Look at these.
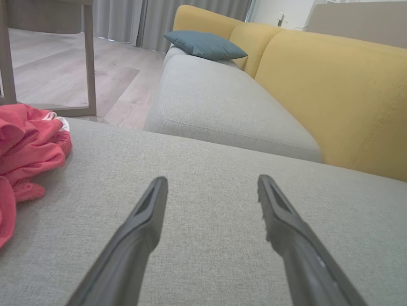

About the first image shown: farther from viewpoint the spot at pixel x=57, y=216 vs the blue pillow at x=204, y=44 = blue pillow at x=204, y=44
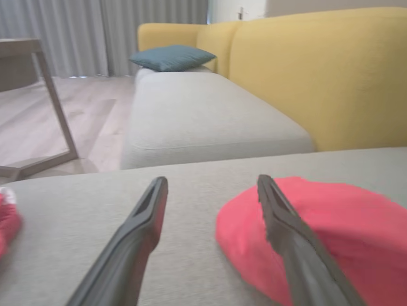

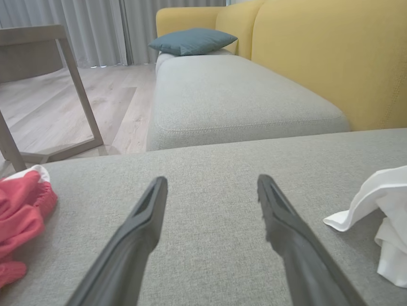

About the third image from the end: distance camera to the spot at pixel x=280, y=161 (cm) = 47.3
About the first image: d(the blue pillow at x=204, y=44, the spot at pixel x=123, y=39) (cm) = 234.1
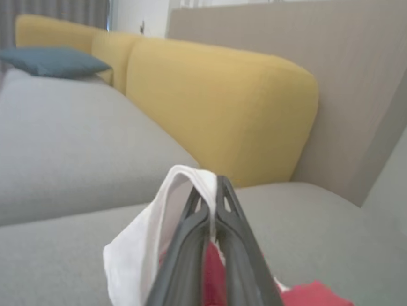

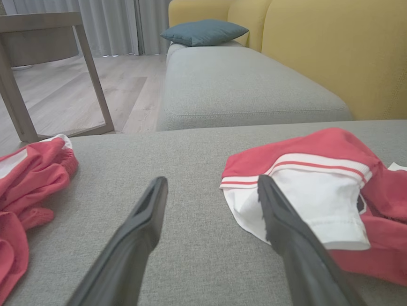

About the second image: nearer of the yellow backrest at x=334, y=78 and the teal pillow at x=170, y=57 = yellow backrest
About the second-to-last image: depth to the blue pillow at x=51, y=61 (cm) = 134.6
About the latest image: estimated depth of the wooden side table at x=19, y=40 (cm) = 76.0
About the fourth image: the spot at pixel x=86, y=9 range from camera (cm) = 301.9
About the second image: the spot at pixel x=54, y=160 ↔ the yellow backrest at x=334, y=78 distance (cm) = 124.1
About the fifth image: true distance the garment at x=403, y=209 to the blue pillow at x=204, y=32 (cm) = 165.0
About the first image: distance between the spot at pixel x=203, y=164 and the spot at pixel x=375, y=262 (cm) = 27.5
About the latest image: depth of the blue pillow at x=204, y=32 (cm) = 157.0
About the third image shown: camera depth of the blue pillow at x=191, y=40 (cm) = 157.6
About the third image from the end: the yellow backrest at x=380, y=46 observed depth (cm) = 56.4
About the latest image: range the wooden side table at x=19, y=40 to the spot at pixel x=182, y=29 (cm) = 113.1
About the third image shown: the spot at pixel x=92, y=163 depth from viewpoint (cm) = 38.2
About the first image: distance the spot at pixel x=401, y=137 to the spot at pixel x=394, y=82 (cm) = 16.0
